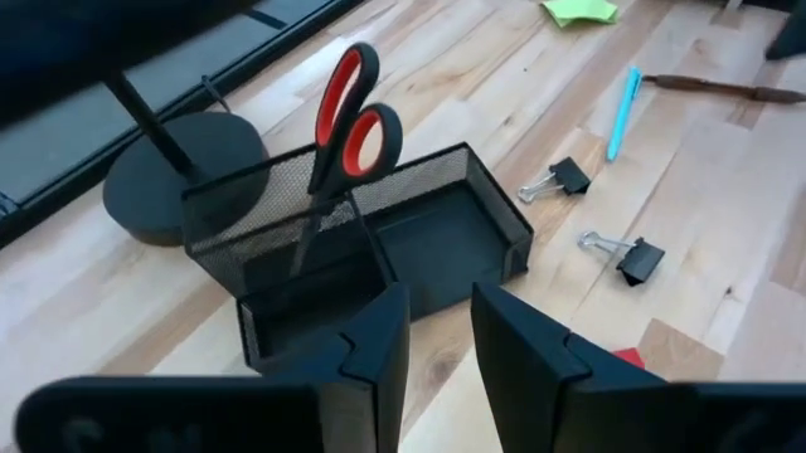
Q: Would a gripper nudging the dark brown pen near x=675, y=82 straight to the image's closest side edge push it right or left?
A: Right
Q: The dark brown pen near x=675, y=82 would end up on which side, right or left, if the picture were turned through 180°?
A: Left
